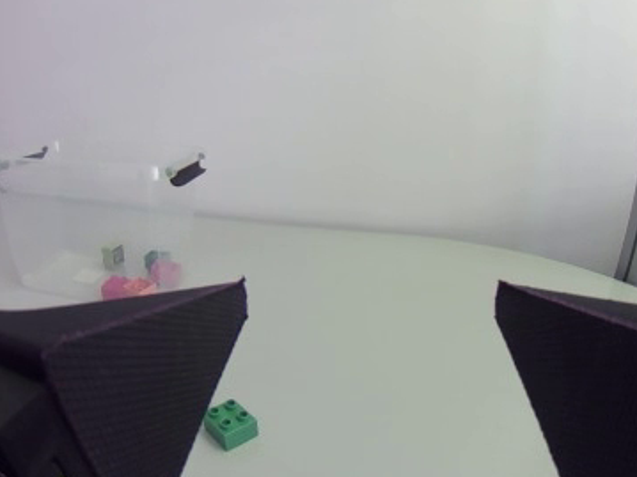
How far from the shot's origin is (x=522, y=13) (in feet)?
2.110

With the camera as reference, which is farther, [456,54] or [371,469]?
[456,54]

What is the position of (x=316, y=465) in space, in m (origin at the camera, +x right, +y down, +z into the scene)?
(-0.007, 0.173, 0.272)

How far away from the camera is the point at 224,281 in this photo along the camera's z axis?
1.823ft

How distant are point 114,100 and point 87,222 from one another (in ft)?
1.663

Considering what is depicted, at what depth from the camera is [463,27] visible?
0.669 m

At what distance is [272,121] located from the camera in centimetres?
76.6

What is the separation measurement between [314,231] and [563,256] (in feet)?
1.884

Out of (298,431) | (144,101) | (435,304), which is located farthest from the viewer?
(144,101)

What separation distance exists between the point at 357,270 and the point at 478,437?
0.353 m

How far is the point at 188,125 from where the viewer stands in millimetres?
781

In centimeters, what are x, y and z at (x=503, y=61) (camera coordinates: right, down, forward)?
(36.2, -34.9, 68.4)

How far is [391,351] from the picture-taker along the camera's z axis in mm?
418

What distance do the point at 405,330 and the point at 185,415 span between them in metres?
0.409

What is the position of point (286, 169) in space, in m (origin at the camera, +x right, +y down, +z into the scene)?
(-0.065, -0.137, 0.796)

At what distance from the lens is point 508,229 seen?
803 mm

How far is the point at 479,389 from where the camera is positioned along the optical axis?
0.351 meters

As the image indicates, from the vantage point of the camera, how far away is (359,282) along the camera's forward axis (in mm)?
578

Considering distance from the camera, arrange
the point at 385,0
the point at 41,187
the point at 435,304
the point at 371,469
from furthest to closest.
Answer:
the point at 385,0, the point at 435,304, the point at 41,187, the point at 371,469

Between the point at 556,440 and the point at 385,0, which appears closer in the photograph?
the point at 556,440

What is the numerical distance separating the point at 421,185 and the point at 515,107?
0.837 feet

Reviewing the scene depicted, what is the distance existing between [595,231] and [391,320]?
2.113 feet

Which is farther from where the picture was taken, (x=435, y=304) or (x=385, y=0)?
(x=385, y=0)
